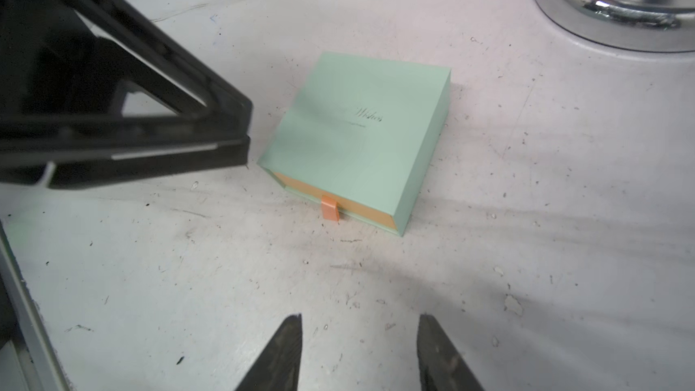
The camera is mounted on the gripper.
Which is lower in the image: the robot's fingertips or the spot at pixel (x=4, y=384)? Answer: the spot at pixel (x=4, y=384)
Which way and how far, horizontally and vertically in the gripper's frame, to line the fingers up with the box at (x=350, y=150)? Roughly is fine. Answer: 0.01 metres to the left, 0.03 metres up
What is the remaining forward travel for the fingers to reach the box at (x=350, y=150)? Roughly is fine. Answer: 0.09 metres
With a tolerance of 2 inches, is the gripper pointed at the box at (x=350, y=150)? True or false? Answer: true
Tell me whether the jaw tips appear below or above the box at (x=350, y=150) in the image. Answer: below
